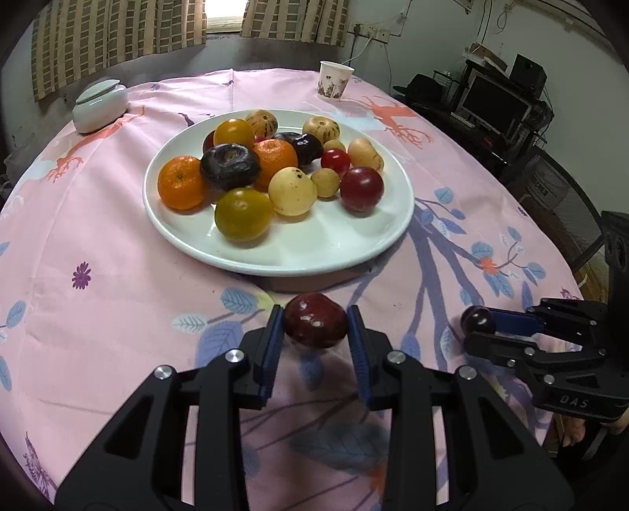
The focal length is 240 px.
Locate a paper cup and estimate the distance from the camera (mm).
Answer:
(335,81), 400 mm

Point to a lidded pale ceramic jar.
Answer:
(100, 104)

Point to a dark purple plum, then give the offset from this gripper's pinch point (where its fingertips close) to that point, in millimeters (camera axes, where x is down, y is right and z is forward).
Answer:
(478, 320), offset (13, 110, 0)

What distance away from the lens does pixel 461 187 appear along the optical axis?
29.3 centimetres

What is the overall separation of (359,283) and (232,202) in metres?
0.108

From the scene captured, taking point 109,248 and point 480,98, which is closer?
point 109,248

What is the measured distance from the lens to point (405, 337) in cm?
15.4

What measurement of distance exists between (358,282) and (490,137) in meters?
1.221

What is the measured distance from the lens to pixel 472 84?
99.2 centimetres

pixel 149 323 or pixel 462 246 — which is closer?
pixel 149 323

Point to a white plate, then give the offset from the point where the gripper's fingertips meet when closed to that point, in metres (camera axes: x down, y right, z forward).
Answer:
[315,252], offset (-0.033, 0.001, 0.050)

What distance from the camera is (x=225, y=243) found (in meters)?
0.170

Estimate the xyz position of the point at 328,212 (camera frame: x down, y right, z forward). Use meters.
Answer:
(-0.033, 0.012, 0.212)

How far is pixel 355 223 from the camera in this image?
0.686 ft

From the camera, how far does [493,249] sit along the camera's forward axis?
22.8 centimetres

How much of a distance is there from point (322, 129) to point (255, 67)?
982 millimetres

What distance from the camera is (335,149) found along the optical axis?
234 millimetres

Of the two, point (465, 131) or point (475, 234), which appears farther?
point (465, 131)

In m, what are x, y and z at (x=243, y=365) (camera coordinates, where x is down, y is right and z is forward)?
(0.040, -0.025, 0.075)

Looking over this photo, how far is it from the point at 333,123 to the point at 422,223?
15.9cm

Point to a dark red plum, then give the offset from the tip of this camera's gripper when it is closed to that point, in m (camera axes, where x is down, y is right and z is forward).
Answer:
(315, 326), offset (0.000, 0.001, -0.025)

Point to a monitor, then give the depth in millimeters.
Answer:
[493,104], 926 millimeters

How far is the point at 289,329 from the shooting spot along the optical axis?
10.9 cm
